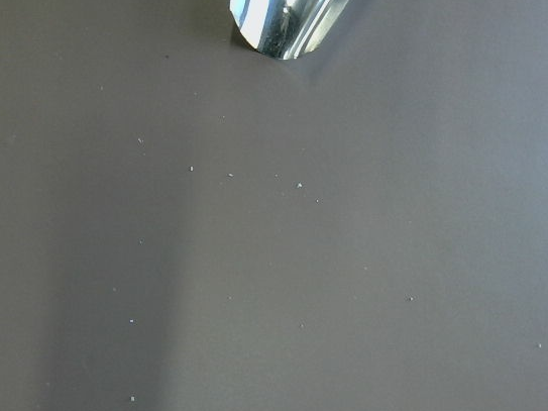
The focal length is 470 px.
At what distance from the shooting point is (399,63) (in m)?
0.352

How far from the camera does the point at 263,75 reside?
1.151ft

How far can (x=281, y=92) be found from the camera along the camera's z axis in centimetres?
35.1

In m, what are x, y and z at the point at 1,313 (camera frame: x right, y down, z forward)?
(-0.201, 0.080, 0.351)

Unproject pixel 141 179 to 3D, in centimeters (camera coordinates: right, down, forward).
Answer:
(-9.8, -1.9, 35.1)

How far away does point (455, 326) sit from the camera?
356 mm

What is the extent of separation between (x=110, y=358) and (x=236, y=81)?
8.98 inches

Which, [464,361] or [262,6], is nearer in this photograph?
[262,6]

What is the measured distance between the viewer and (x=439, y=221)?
355mm

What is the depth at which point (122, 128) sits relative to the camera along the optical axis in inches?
13.78

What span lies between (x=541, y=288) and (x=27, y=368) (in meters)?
0.396

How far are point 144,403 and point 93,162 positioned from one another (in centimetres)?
18.5

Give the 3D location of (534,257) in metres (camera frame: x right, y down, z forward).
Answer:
(0.203, 0.040, 0.356)

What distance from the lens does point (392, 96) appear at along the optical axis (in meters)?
0.352

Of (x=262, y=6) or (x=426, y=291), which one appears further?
(x=426, y=291)

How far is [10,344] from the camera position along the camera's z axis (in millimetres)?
351

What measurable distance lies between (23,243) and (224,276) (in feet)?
0.489

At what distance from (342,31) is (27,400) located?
1.189 feet

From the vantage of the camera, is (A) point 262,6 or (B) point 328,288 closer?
(A) point 262,6

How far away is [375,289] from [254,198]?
11.6cm

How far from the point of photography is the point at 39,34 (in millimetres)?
348
